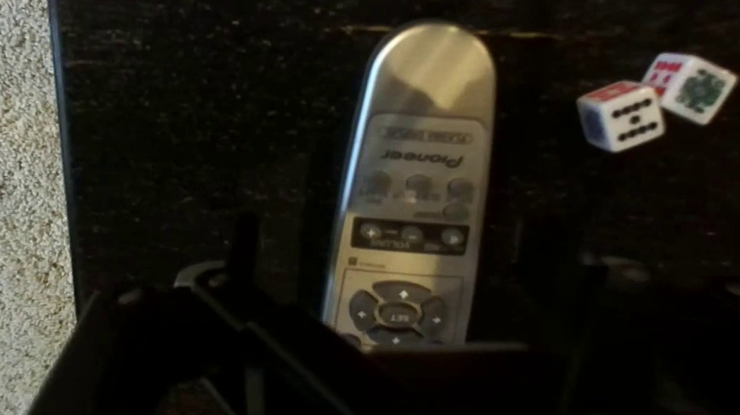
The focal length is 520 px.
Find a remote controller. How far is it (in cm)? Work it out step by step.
Location: (411, 209)
Endpoints: (344, 177), (485, 198)
Size in the image = sqrt((485 - 344)^2 + (198 - 177)^2) = 143 px
Real size: about 4.2 cm
Depth = focal length * real size / size in the image = 520 * 4.2 / 143 = 15.3 cm
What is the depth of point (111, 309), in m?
0.106
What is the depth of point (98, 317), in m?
0.104
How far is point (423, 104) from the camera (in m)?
0.146
